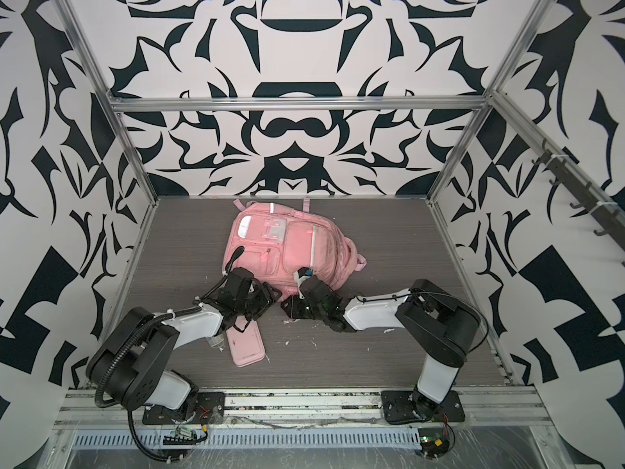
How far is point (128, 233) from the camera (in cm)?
114.5
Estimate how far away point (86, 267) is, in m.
0.868
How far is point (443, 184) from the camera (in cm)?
120.1
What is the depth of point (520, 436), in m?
0.721
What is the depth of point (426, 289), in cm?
52.8
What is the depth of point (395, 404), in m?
0.755
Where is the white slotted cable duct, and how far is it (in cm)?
(361, 438), 71.8 cm
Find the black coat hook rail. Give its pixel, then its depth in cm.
(611, 222), 56.0 cm
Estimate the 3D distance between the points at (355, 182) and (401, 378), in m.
0.742
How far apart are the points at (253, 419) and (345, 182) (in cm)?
90.6
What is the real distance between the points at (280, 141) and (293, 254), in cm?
42.0
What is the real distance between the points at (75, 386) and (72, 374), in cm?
4.0
